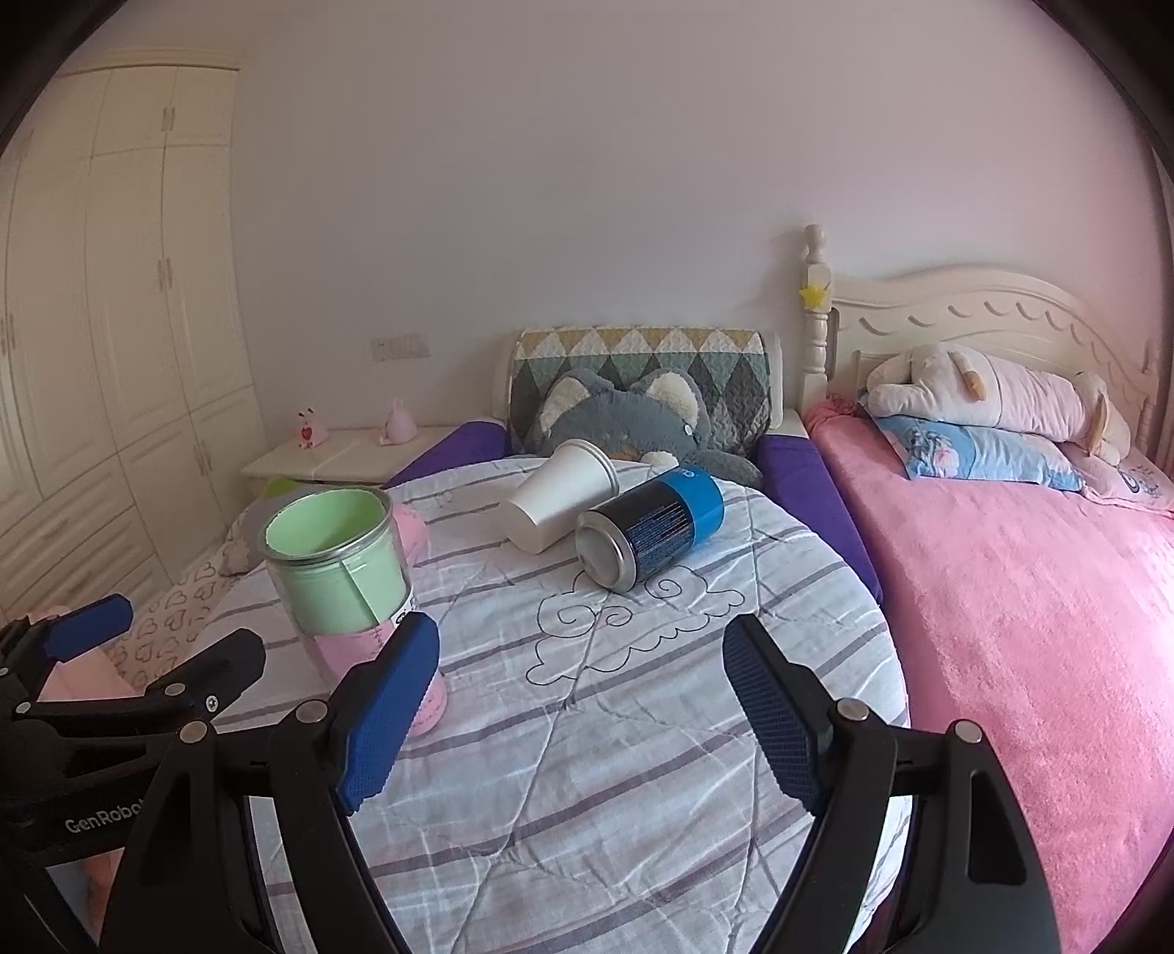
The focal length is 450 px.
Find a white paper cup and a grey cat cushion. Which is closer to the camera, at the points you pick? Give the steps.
White paper cup: at (561, 494), depth ≈ 37.1 cm
Grey cat cushion: at (623, 425), depth ≈ 96.1 cm
Compare the depths: 37.1 < 96.1
Closer to the camera: white paper cup
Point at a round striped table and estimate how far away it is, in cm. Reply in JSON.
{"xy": [623, 733], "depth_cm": 21.6}
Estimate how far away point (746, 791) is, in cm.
17.2
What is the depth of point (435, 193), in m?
1.121
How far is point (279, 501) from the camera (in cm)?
114.2
